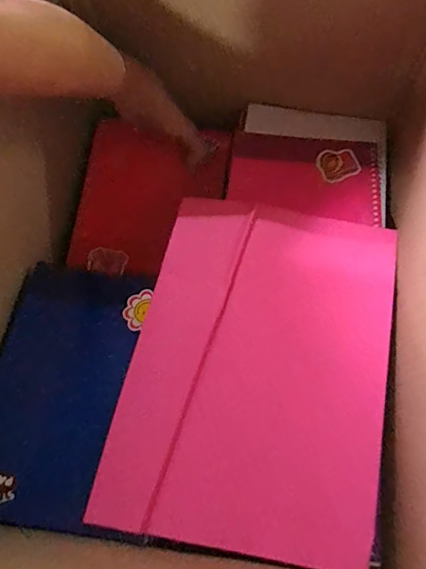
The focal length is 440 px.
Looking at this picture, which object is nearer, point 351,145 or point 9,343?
point 9,343

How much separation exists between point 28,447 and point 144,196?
25.5 cm

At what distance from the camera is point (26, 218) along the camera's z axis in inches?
16.03

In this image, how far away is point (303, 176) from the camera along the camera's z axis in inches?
17.00

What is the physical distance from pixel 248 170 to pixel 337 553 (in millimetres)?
332

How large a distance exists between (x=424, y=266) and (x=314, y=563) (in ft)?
0.74

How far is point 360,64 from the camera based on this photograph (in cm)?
40.6

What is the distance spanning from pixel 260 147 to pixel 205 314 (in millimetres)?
185

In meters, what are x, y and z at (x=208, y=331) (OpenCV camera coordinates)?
(-0.002, 0.038, 0.378)

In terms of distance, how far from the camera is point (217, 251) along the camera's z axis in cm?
40.0

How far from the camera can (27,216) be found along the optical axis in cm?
40.9

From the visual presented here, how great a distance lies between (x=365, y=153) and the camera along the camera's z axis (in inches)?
16.93

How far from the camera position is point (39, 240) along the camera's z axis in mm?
428

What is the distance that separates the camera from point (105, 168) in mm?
481

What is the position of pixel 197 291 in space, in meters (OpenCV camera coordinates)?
(-0.012, 0.004, 0.391)

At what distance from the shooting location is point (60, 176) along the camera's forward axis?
0.45 metres

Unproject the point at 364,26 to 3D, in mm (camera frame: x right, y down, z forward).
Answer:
(135, -229, 372)

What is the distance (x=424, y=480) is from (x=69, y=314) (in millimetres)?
309

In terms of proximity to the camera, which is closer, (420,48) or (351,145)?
(420,48)

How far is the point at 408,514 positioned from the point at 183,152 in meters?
0.38
